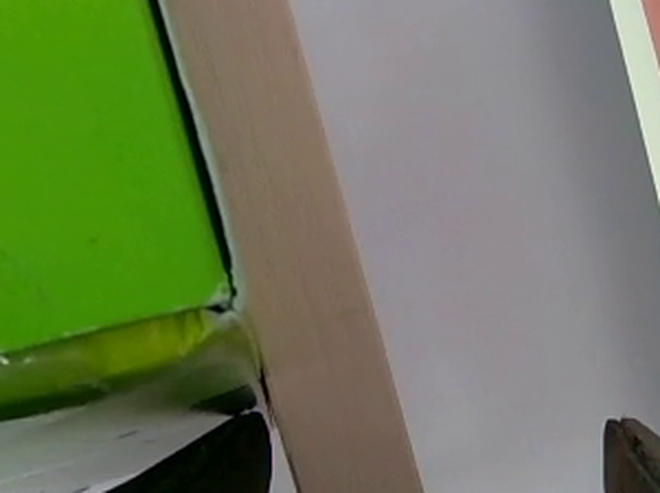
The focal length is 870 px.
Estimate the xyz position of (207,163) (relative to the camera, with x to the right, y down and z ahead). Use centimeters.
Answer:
(-1.4, -0.9, 10.4)

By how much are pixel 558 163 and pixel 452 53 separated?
7.5 centimetres

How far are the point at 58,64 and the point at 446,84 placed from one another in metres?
0.340

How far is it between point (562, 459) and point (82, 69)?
0.369m

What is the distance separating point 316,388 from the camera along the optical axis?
10.3cm

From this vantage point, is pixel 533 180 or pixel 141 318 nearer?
pixel 141 318

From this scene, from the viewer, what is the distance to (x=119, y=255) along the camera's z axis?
0.096 m

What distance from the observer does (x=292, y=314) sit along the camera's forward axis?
103mm

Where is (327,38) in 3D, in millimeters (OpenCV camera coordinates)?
(1, -97, 421)

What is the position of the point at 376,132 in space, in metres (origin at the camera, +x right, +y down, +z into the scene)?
(0.023, -0.054, 0.420)

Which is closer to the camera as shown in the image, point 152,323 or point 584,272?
point 152,323

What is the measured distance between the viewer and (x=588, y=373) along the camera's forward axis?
421mm

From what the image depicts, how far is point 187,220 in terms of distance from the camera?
0.098 meters

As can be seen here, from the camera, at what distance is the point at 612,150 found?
430 millimetres

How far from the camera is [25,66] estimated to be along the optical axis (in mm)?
101

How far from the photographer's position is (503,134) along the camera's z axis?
426mm

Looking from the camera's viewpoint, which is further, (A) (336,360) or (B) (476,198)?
(B) (476,198)

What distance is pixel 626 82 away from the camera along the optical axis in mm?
433

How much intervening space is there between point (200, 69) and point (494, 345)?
13.17 inches

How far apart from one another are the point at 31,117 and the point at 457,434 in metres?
0.343

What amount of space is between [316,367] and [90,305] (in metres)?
0.026
